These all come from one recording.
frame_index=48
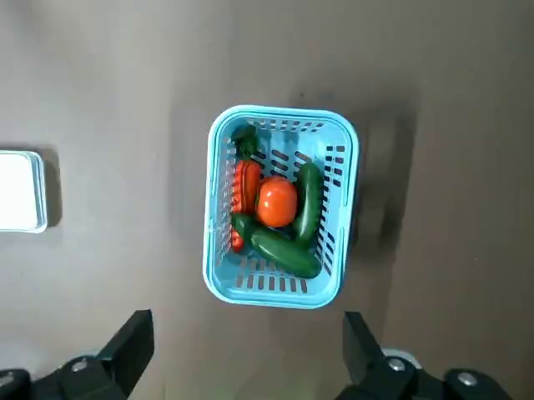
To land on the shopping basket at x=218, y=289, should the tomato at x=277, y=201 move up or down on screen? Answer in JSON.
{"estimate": "down"}
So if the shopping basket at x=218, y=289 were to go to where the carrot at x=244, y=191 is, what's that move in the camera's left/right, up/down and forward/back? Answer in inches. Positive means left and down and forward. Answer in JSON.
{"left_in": -1.2, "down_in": -5.7, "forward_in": 3.3}
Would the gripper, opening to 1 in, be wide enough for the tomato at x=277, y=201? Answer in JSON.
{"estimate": false}
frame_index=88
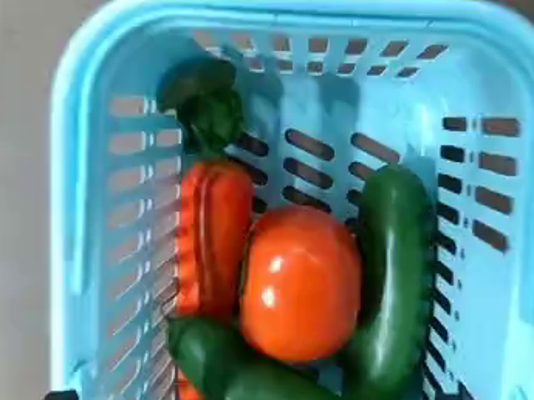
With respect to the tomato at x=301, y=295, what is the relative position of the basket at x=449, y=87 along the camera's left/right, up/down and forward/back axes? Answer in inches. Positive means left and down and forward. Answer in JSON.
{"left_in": -3.0, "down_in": -4.2, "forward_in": -0.4}
